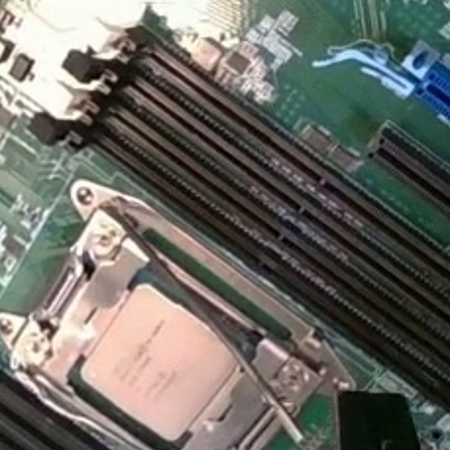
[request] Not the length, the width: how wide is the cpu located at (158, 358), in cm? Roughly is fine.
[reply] 4 centimeters.
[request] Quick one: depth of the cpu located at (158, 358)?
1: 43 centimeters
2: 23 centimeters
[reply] 2
